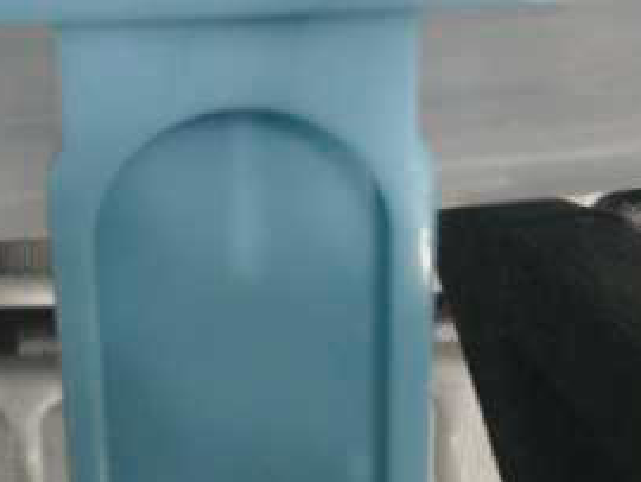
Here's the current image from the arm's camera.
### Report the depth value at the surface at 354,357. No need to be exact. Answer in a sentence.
It's roughly 101 millimetres from the lens.

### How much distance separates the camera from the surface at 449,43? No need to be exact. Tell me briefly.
100 millimetres, roughly.

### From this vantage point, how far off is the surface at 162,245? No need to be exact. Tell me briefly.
Approximately 97 millimetres.

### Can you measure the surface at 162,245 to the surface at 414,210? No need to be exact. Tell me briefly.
About 16 millimetres.

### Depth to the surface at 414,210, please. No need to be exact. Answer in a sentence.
I'd say 97 millimetres.

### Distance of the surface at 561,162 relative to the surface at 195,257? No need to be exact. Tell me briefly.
Best guess: 26 millimetres.

